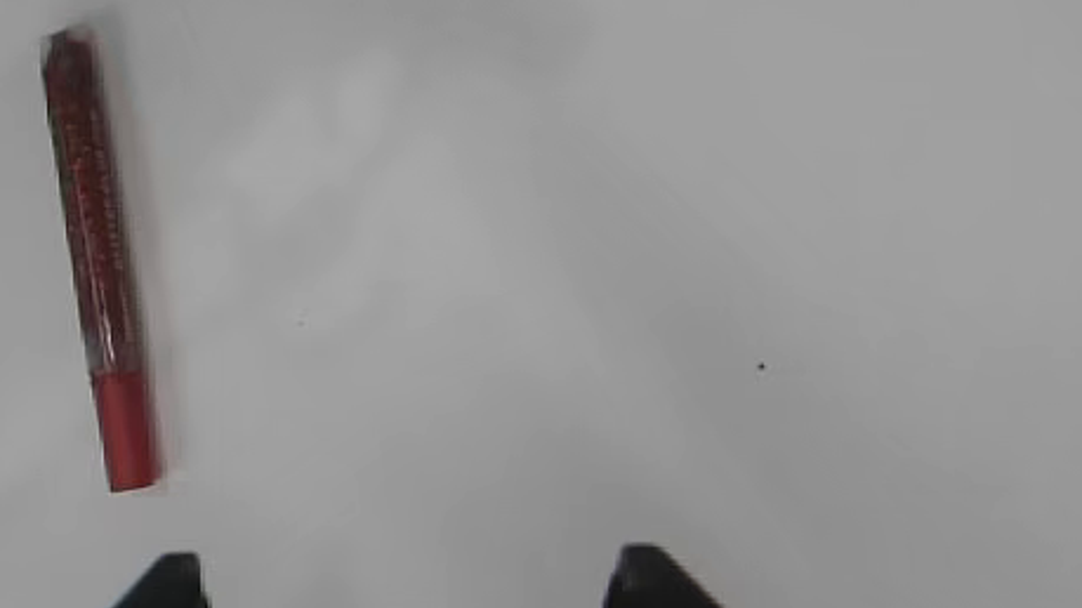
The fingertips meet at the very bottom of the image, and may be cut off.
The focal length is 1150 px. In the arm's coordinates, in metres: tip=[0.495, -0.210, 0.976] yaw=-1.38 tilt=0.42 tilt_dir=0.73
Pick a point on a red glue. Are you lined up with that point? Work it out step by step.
Red glue: at (100, 286)
Going straight down, the gripper lands at: (545, 382)
Gap right in the picture: about -0.121 m
Gap up in the picture: about 0.025 m
Picture right, in the arm's axes = (cos(yaw), sin(yaw)) = (cos(-1.38), sin(-1.38)) = (0.190, -0.982)
Picture up, in the arm's axes = (-sin(yaw), cos(yaw)) = (0.982, 0.190)
Move = gap right * picture right + gap up * picture up = -0.121 * (0.190, -0.982) + 0.025 * (0.982, 0.190) = (0.002, 0.124) m
Goal = tip + move = (0.495, -0.210) + (0.002, 0.124) = (0.497, -0.086) m
Distance to move = sqrt(0.002^2 + 0.124^2) = 0.124 m
Lined up (within 0.02 m)? 0.124 >= 0.02, so no
